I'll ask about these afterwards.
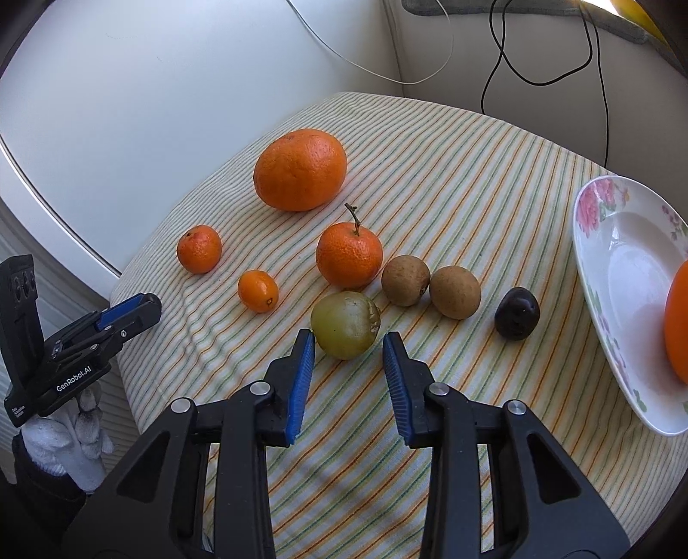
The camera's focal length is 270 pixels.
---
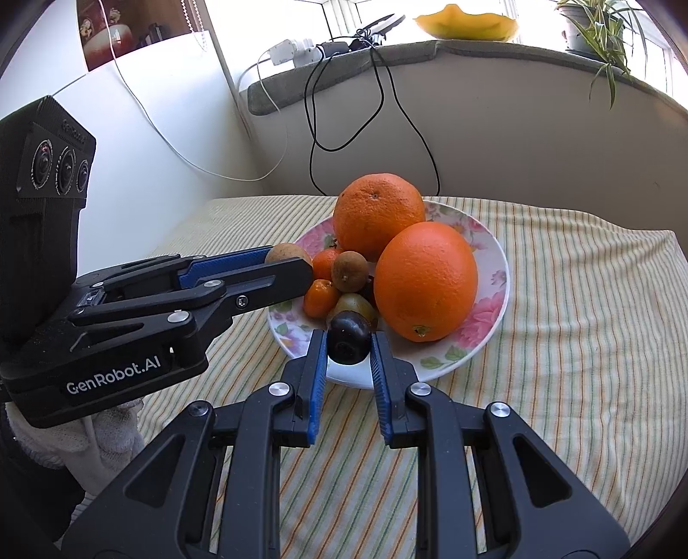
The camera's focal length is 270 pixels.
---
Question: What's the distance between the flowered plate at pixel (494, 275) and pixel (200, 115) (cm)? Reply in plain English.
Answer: Around 59.5 centimetres, point to point.

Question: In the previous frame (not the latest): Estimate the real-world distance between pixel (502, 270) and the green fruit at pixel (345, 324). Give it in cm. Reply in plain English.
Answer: approx 9.5 centimetres

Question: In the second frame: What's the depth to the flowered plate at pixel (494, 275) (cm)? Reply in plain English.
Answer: The flowered plate at pixel (494, 275) sits about 15.7 centimetres away.

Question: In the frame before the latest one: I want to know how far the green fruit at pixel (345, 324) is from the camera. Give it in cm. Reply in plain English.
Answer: Looks like 11.3 centimetres.

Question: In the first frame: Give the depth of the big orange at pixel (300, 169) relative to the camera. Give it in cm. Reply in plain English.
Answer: Roughly 16.6 centimetres.

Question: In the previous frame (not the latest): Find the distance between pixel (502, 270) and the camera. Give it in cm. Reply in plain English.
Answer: I'd estimate 13.2 centimetres.

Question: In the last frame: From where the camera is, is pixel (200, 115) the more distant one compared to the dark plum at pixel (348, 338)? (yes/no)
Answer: yes

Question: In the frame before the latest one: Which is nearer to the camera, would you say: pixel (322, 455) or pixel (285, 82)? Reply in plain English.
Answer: Pixel (322, 455) is nearer the lens.

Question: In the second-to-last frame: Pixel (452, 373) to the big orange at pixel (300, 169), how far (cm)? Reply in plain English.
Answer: 15.2 centimetres or so.

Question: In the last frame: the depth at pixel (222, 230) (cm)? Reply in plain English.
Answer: 36.5 centimetres, roughly.

